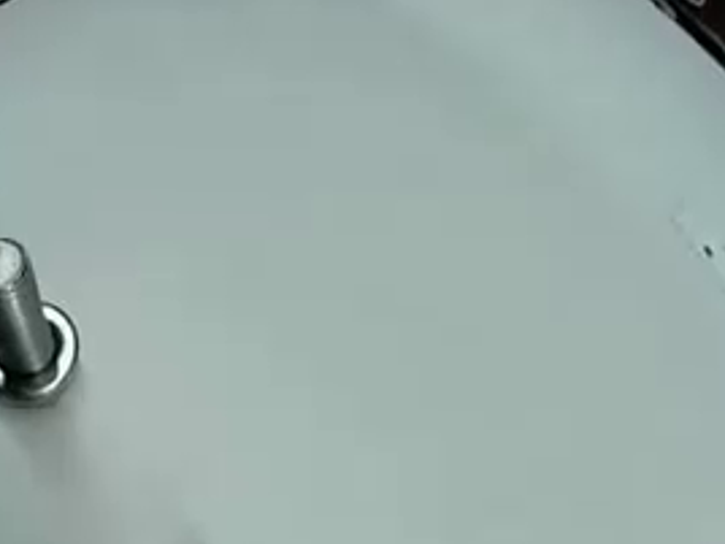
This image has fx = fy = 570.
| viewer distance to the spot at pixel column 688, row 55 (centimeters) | 71 |
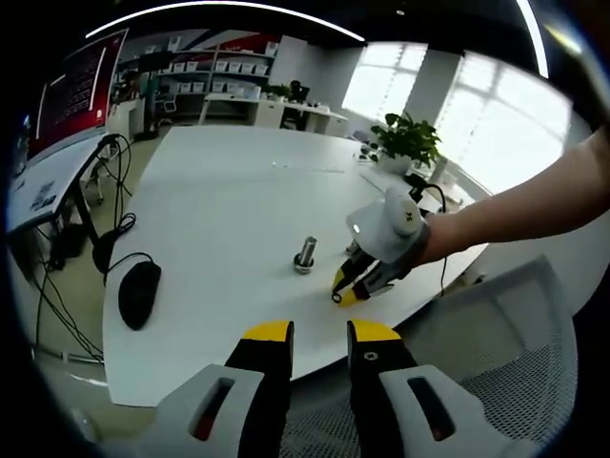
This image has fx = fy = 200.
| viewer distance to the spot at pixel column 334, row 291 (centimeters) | 33 |
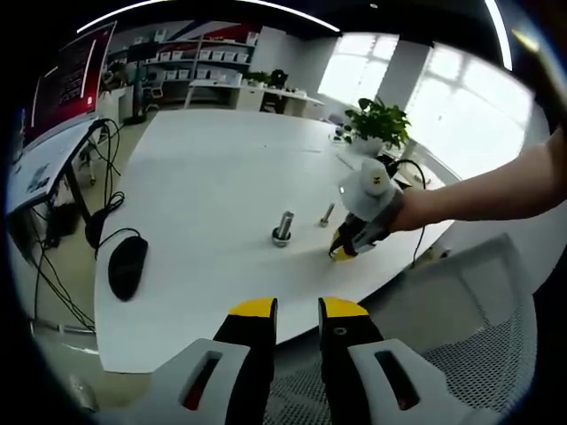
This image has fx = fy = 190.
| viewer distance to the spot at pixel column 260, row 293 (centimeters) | 27 |
